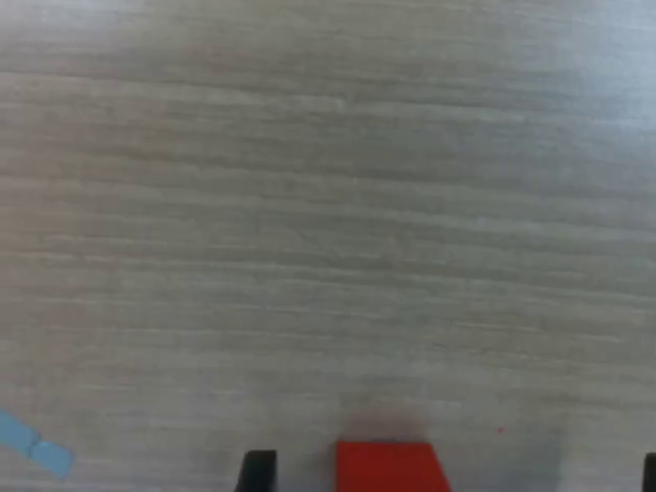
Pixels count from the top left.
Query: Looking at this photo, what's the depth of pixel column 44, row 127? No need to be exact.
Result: 15 centimeters.
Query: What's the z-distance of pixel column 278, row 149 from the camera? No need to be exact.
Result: 15 centimeters.
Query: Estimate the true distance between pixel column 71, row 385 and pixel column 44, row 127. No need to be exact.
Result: 6 centimeters.
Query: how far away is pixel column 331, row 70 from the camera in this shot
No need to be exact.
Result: 15 centimeters.
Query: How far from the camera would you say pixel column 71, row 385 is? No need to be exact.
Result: 16 centimeters.
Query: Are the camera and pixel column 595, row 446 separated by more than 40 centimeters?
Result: No.
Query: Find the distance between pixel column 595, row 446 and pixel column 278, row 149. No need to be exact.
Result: 12 centimeters.
